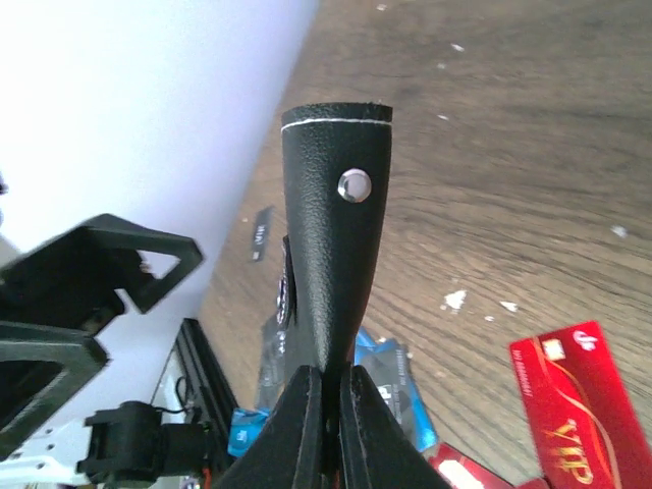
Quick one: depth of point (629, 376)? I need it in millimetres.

198 millimetres

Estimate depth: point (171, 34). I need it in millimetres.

638 millimetres

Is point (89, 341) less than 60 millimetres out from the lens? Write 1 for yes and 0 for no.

0

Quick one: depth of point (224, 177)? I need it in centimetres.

74.8 centimetres

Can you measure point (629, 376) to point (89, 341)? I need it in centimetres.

24.8 centimetres

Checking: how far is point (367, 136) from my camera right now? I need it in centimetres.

7.7 centimetres

